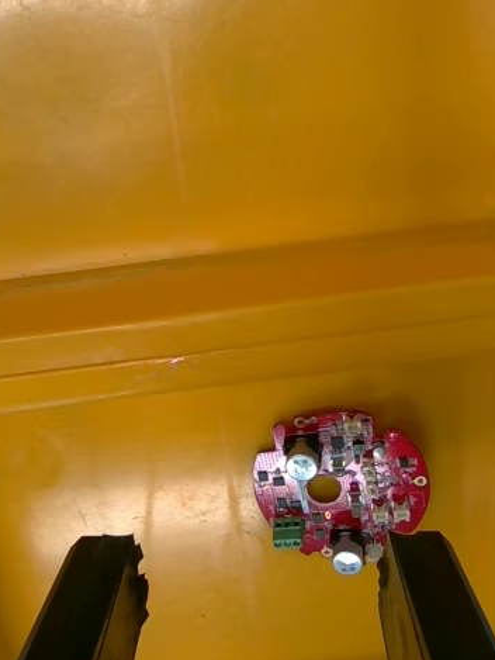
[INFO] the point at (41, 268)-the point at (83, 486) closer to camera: the point at (41, 268)
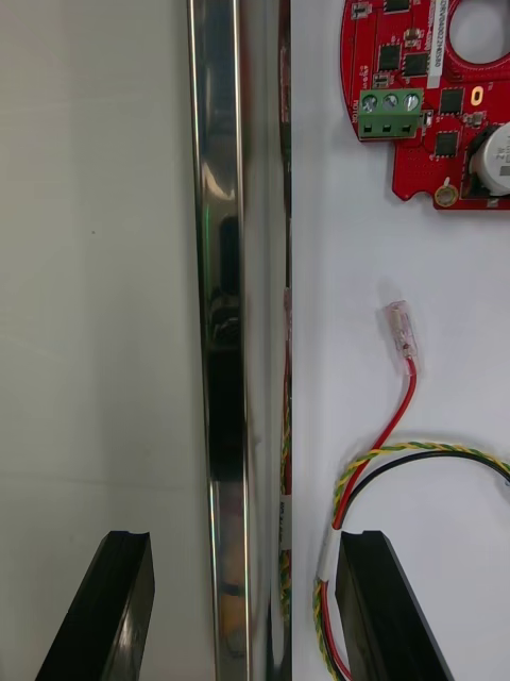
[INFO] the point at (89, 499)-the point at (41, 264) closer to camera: the point at (41, 264)
